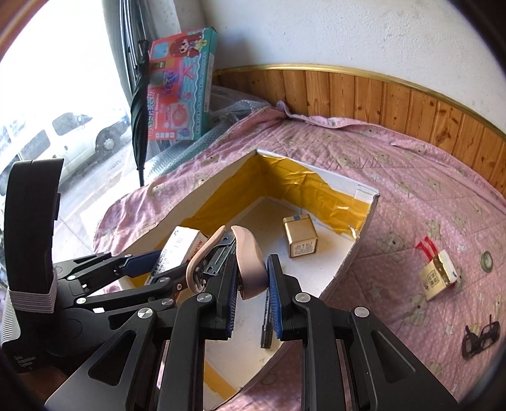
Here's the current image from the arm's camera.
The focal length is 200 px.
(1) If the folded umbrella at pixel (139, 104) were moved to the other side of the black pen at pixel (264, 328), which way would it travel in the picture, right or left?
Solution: right
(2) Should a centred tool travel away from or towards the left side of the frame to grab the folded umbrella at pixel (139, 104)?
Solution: towards
